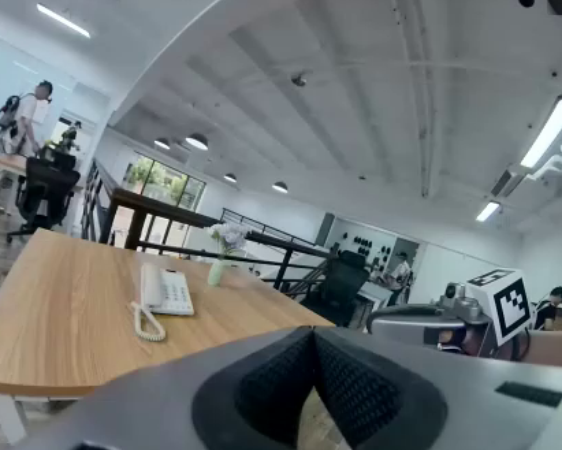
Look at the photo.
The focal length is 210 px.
What is the distance between the camera and pixel (322, 296) (m)? approx. 2.45 meters
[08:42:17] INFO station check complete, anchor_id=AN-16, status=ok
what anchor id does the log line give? the anchor id is AN-16.
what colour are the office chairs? the office chairs are black.
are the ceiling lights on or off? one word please on
What distance separates the telephone at (166, 289) from the camera (m)? approx. 0.64 meters
Tell me if pixel (298, 177) is farther away than pixel (237, 115). yes
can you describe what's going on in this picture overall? it's a tilted, wide-angle view of a bright indoor workspace with a white ceiling, hanging lamps and dark railings. a wooden table in front holds a corded phone and a small vase of flowers, with grey gripper parts along the bottom edge. a few people and office chairs are in the background, and a device with a black and white marker cube is on the right.
